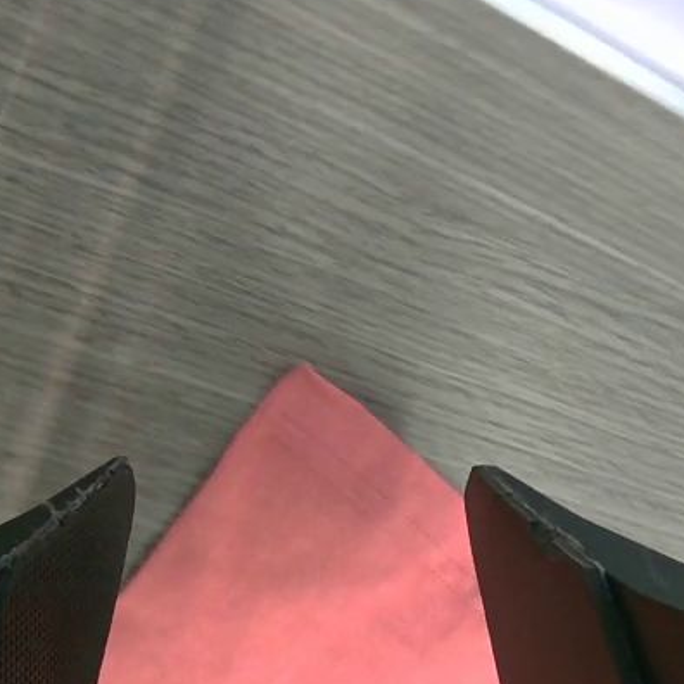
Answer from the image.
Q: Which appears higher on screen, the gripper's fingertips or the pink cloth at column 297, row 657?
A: the gripper's fingertips
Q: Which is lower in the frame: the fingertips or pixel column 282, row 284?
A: the fingertips
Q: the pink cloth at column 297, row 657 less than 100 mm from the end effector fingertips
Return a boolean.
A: true
